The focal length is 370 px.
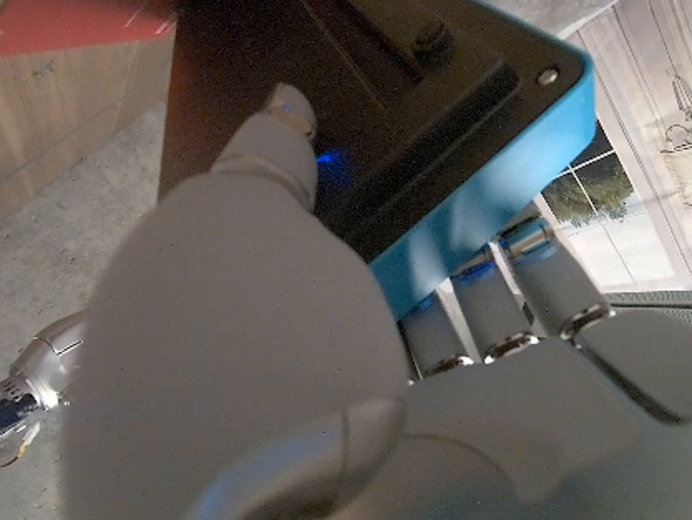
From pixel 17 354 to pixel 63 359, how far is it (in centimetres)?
44.4

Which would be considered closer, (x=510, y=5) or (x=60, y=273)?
(x=510, y=5)

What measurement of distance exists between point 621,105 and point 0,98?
77.0 cm

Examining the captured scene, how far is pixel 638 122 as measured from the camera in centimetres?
52.3

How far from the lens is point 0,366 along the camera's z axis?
80.4cm

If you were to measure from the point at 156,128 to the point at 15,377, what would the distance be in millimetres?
625

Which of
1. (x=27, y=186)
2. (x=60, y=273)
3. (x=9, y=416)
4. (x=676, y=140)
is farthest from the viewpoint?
(x=60, y=273)

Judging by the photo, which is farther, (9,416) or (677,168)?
(677,168)

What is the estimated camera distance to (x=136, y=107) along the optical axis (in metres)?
0.827

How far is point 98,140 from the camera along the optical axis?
82.4 cm

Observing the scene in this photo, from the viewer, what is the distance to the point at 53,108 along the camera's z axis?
531 mm

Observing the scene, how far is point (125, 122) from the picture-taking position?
33.71 inches

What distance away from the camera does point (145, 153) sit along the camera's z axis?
0.927m

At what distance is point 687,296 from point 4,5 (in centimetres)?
177.0

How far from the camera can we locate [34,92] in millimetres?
456

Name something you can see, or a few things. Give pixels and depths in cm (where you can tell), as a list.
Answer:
- notebook [58,2]: 25.8 cm
- keyboard [423,112]

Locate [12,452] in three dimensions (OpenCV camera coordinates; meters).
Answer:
(-0.363, 0.197, 0.466)

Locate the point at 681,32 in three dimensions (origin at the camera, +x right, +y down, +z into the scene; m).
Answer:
(0.432, -0.270, 0.424)
